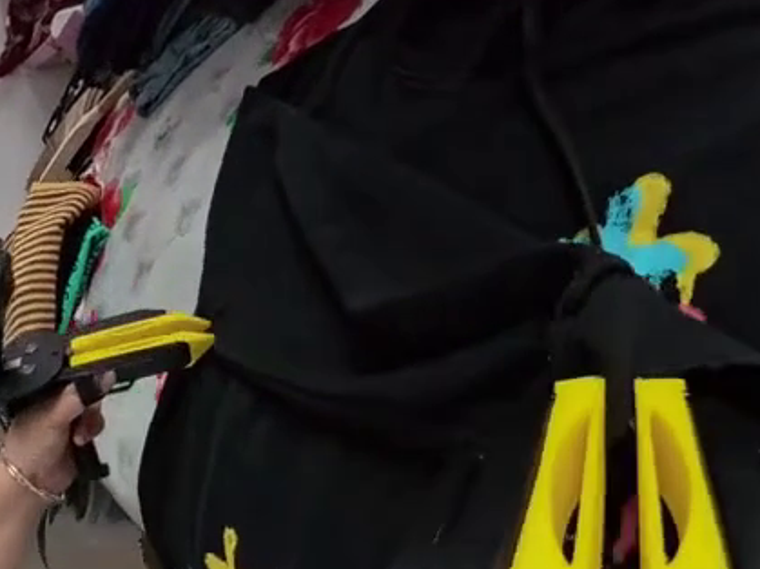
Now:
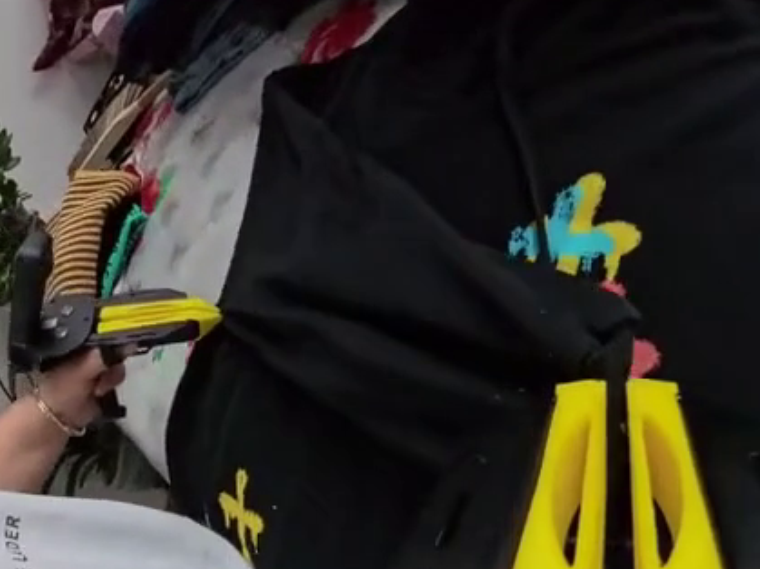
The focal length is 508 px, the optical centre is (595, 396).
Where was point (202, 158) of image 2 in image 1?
[166, 164]
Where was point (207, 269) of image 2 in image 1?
[175, 286]
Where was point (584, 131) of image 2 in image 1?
[630, 117]
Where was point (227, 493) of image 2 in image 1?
[215, 555]
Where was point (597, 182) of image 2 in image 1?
[659, 185]
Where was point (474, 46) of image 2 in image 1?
[488, 25]
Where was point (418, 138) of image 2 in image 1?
[424, 131]
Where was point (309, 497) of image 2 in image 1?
[315, 561]
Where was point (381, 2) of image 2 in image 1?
out of view
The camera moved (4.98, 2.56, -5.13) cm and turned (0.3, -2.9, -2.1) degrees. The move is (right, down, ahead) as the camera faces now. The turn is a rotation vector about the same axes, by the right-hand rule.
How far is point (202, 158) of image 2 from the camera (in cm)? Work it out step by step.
Same point in image 1: (166, 164)
Lens distortion: too large to triangulate
Depth by eye: about 59.3 cm
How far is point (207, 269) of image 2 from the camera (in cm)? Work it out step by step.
Same point in image 1: (175, 286)
Lens distortion: too large to triangulate
Depth by eye: about 51.7 cm
